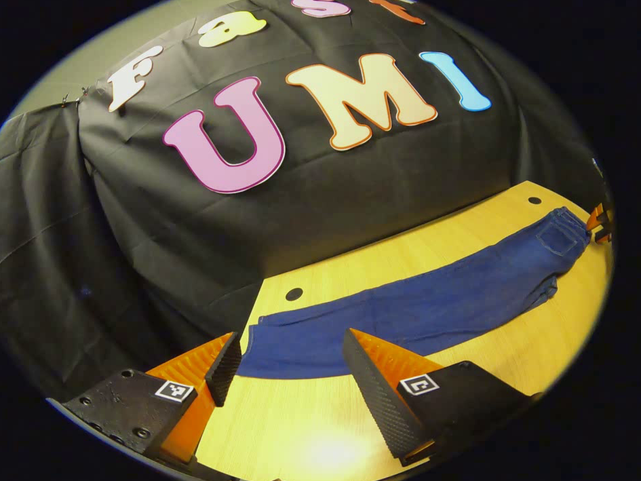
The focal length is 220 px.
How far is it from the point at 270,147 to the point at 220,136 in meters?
0.13

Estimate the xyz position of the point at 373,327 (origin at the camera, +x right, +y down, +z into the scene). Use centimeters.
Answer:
(10.6, 18.6, 37.7)

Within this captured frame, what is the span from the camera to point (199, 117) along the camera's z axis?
38.0 cm

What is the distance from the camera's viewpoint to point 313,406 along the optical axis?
25.8 cm

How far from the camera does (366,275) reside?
1.761ft

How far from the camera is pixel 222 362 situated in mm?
92

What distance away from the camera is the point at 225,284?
691 mm

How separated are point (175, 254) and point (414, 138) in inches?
31.84

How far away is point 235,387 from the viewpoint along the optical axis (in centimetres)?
33.0

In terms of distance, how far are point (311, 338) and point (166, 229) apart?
0.55 metres

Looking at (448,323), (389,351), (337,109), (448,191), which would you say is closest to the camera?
(389,351)

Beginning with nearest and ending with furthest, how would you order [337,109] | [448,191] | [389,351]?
[389,351], [337,109], [448,191]

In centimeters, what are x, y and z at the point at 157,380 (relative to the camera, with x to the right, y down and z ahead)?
(-6.6, 6.9, 5.3)

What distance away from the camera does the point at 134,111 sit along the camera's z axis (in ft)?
1.09

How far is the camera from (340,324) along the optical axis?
1.375ft

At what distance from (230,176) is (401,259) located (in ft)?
1.60

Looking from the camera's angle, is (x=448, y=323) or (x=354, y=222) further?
(x=354, y=222)

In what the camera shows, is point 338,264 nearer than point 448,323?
No

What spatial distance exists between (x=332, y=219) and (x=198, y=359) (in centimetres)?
52.1

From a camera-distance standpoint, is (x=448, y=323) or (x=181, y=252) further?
(x=181, y=252)

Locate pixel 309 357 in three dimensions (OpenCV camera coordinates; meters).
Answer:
(-0.013, 0.258, 0.365)

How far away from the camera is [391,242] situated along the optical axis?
60.9 cm

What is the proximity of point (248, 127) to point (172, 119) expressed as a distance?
21.7cm
